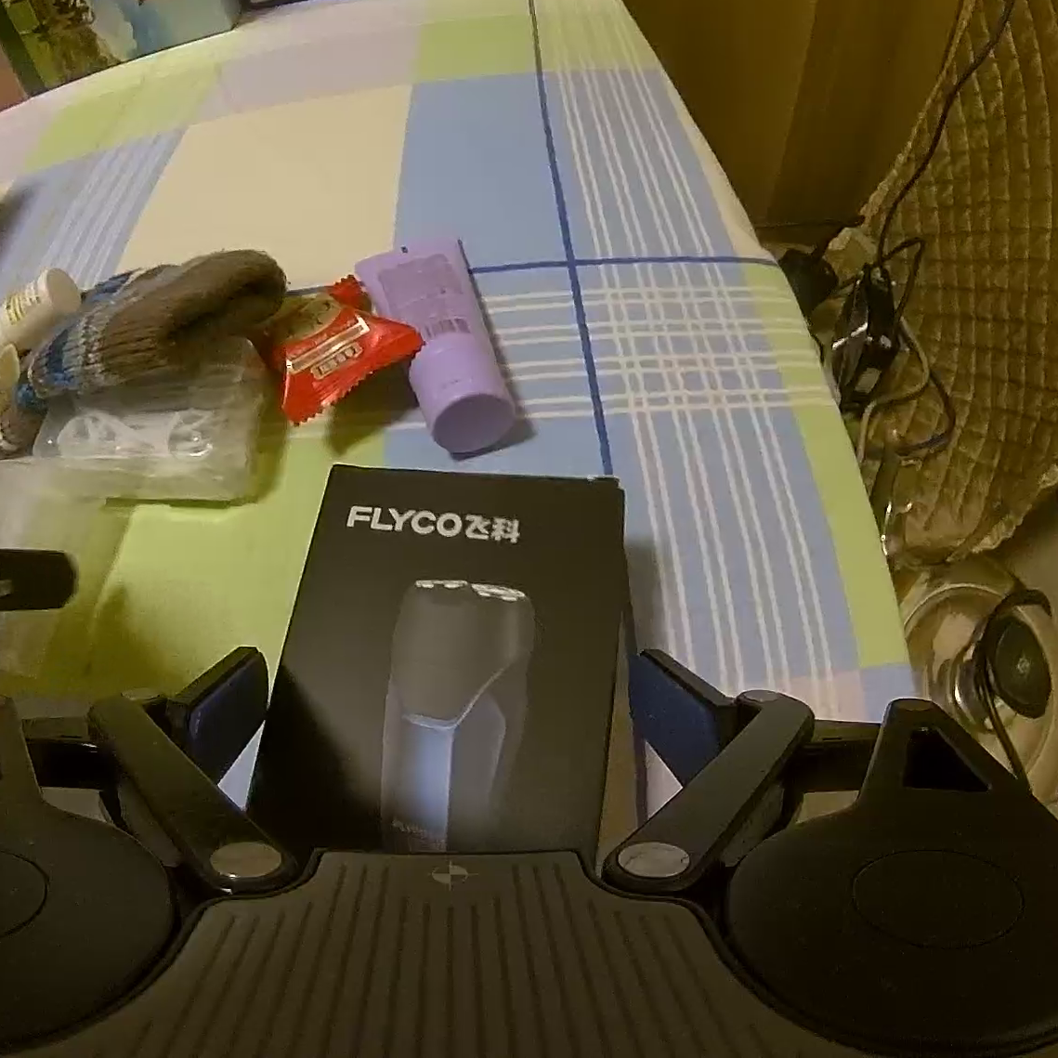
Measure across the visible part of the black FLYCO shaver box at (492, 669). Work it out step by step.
Actual size: about 6.6 cm
Opposite edges: (281, 659), (615, 676)
Size in pixels = sqrt((615 - 281)^2 + (676 - 659)^2) = 334 px
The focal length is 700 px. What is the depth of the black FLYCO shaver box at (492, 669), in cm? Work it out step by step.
Distance = focal length * actual size / size in pixels = 700 * 6.6 / 334 = 13.8 cm
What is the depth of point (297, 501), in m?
0.232
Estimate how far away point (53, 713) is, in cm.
8.3
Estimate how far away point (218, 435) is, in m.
0.221
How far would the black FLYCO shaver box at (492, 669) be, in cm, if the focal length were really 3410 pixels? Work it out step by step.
Distance = focal length * actual size / size in pixels = 3410 * 6.6 / 334 = 67.4 cm
